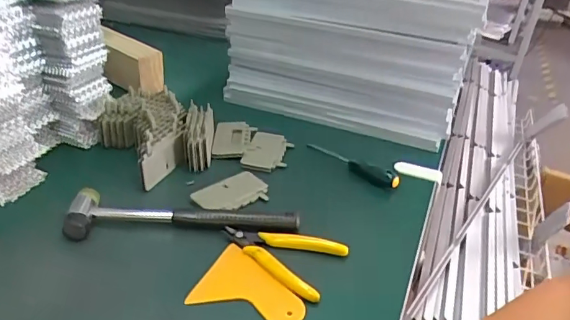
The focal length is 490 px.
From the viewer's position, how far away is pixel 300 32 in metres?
0.67

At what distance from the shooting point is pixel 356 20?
62.5 cm

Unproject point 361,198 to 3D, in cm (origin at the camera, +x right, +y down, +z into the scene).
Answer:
(9.7, 4.8, 62.2)

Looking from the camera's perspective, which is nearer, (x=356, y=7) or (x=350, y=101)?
(x=356, y=7)

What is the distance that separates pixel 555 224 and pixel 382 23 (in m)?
0.43

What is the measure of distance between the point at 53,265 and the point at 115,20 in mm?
829

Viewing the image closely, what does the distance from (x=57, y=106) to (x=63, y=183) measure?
106 millimetres

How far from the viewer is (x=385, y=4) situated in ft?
2.02

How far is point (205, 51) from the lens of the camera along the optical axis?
3.255 feet

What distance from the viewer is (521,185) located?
3.264 feet

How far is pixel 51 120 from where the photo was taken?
0.61 m

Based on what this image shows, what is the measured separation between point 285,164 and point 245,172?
0.183 ft

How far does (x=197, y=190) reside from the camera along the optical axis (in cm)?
55.9

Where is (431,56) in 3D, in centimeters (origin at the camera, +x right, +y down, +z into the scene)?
(19.0, -13.4, 63.3)

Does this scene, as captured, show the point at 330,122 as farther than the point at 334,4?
Yes

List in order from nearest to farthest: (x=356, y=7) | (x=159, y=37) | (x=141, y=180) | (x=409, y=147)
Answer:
(x=141, y=180), (x=356, y=7), (x=409, y=147), (x=159, y=37)

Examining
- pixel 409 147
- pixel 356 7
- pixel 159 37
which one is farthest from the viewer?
pixel 159 37

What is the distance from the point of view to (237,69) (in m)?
0.74

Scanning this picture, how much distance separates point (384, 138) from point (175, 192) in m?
0.30

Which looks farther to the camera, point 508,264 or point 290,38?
point 508,264

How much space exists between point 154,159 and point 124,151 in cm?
8.0

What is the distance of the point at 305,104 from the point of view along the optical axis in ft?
2.33

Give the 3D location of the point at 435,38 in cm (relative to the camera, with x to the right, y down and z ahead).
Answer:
(19.1, -15.4, 62.3)
